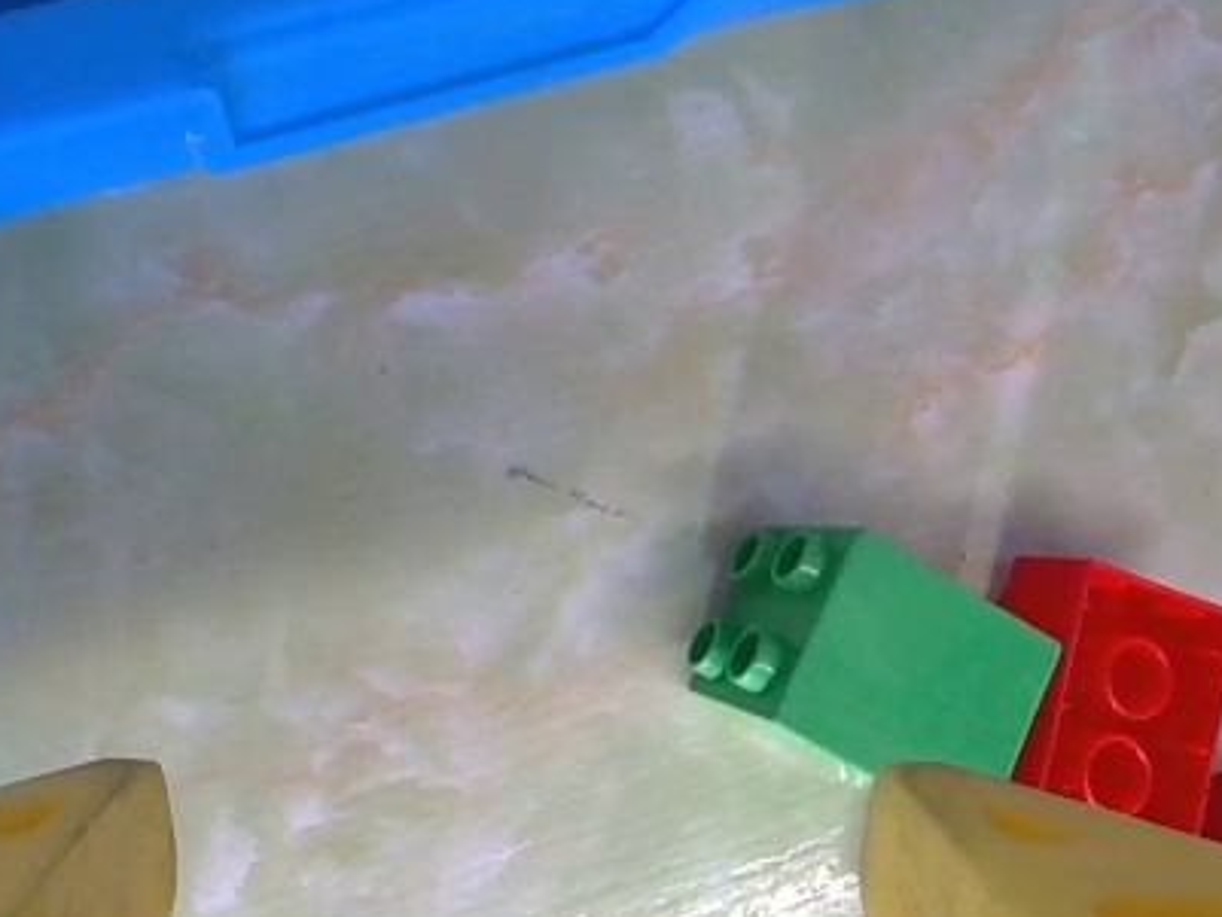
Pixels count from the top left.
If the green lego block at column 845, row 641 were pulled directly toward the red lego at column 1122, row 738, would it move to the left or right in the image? right
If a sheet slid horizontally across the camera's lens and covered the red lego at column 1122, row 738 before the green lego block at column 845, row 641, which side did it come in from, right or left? right
